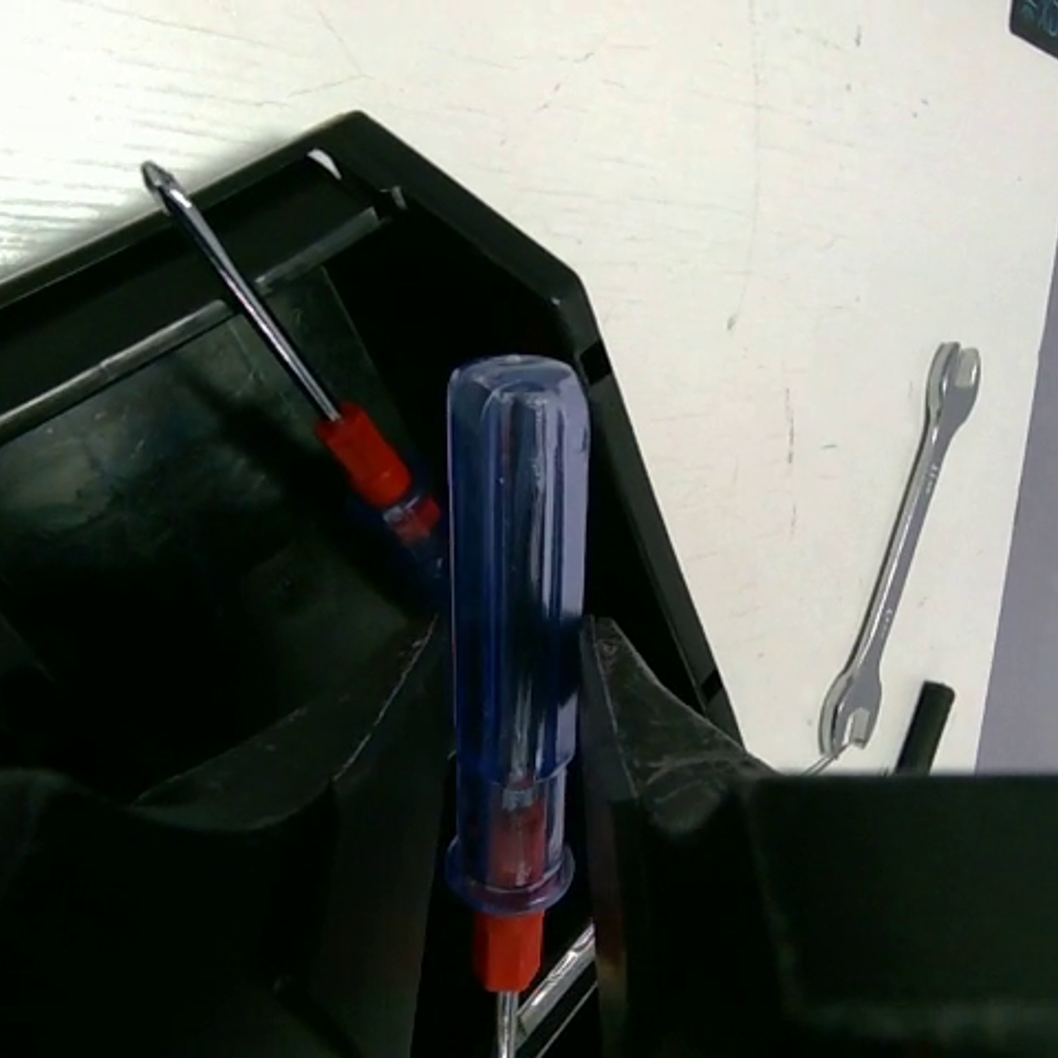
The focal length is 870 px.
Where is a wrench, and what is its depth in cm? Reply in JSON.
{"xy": [904, 552], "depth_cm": 45.8}
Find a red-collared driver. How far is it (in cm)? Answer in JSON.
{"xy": [369, 459], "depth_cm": 18.8}
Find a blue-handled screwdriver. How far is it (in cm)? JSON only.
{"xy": [512, 618], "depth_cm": 13.2}
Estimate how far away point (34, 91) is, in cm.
16.4
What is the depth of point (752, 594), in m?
0.37
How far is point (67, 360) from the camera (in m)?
0.14
